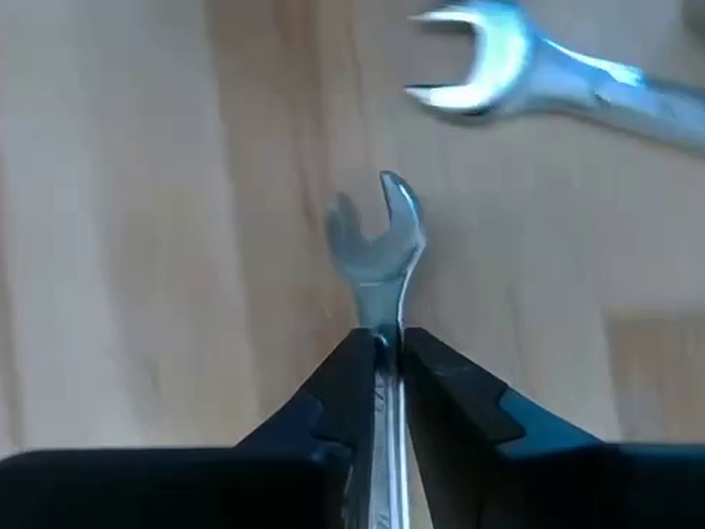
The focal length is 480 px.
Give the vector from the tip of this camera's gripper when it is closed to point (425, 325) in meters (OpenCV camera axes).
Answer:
(0.008, -0.004, 0.007)

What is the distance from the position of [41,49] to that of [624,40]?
15.5cm

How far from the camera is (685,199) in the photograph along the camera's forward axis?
103mm

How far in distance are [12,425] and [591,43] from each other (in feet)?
0.624

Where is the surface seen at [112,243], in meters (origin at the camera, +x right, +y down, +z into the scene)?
(-0.069, -0.006, 0.135)

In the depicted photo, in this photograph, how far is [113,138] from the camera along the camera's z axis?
133mm

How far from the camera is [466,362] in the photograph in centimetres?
8.6

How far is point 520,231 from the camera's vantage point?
11.0 centimetres

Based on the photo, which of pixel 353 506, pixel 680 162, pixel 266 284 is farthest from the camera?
pixel 266 284

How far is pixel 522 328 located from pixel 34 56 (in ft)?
0.512

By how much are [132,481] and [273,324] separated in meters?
0.089

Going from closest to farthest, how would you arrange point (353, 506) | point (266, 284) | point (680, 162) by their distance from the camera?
point (353, 506) < point (680, 162) < point (266, 284)

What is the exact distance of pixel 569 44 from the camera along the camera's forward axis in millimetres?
106

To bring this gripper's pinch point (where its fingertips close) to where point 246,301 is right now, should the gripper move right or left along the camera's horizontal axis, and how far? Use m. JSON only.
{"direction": "left", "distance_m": 0.037}

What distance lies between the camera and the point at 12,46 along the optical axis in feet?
0.460

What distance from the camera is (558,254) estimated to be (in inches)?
4.28

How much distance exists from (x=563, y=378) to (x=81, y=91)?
0.490 feet

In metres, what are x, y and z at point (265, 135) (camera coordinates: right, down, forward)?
(-0.023, -0.033, 0.123)

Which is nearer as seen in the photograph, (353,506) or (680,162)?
(353,506)

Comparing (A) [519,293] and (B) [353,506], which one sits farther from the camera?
(A) [519,293]

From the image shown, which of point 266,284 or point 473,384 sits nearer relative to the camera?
point 473,384

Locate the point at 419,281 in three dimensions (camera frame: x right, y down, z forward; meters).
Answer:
(0.016, 0.004, 0.116)

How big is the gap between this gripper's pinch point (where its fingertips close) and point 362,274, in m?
0.020

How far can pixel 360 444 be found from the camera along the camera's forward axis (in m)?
0.066

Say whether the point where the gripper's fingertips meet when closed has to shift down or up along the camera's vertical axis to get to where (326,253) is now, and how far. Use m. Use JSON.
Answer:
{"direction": "up", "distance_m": 0.022}

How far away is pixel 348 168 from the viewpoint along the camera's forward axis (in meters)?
0.119
